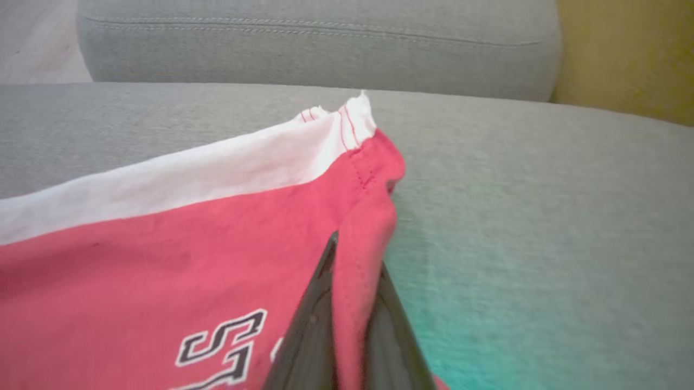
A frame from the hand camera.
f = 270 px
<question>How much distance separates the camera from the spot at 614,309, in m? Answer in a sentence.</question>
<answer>In camera coordinates, the spot at 614,309 has a depth of 0.102 m.</answer>
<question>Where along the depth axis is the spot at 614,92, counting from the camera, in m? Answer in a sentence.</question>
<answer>The depth of the spot at 614,92 is 0.269 m.</answer>
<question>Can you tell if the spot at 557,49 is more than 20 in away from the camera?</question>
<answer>No</answer>
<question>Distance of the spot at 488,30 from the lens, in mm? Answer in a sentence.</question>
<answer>Measured from the camera, the spot at 488,30 is 243 mm away.</answer>
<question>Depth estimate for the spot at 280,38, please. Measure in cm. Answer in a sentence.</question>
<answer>The spot at 280,38 is at a depth of 25.3 cm.</answer>
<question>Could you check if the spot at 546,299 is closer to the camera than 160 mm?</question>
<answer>Yes</answer>
